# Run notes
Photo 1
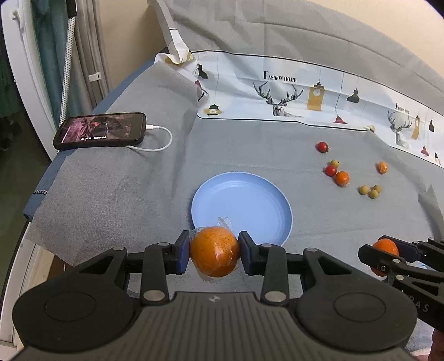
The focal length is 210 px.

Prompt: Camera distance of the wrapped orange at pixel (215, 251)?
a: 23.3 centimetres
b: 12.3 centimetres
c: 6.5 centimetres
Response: b

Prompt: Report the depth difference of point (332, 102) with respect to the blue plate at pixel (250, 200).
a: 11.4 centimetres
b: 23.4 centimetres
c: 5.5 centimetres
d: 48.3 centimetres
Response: b

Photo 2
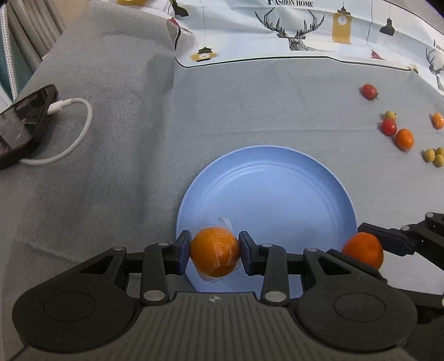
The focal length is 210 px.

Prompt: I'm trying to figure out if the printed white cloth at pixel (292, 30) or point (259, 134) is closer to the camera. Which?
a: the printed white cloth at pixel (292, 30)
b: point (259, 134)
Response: b

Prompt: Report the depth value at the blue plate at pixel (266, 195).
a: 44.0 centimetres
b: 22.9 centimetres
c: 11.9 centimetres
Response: b

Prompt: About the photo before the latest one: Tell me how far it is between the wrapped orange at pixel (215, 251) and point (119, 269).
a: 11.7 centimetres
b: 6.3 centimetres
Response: b

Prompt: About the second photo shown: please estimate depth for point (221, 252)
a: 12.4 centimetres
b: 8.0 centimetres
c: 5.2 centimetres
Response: a

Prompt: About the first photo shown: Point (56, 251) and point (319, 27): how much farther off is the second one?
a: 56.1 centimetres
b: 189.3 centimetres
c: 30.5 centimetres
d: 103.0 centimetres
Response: c

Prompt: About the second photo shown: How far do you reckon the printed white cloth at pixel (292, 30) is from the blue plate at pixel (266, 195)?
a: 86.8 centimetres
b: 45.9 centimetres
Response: b

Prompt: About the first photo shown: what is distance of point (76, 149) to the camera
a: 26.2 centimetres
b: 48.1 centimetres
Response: a

